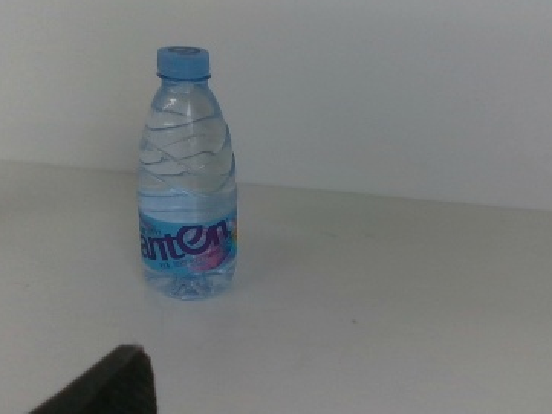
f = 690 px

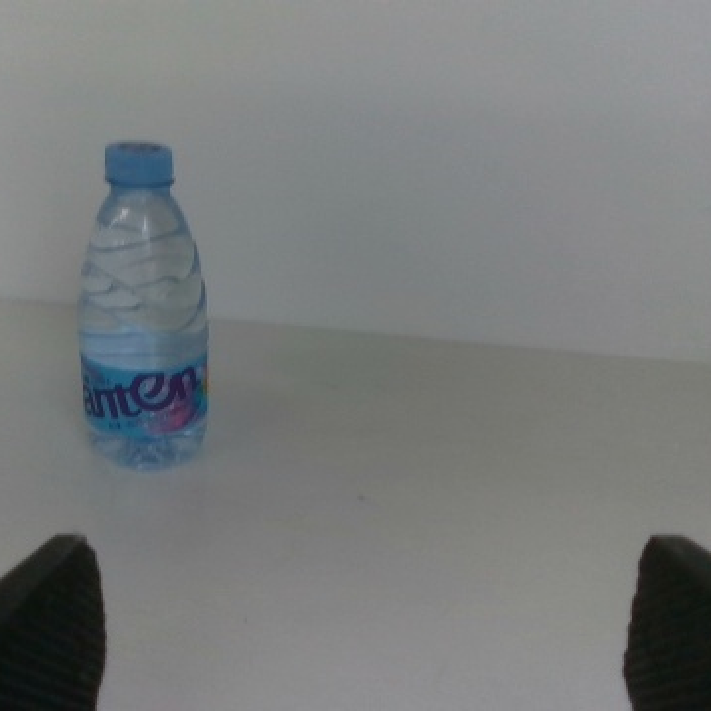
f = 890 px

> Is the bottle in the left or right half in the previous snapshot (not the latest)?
left
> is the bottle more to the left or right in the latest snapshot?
left
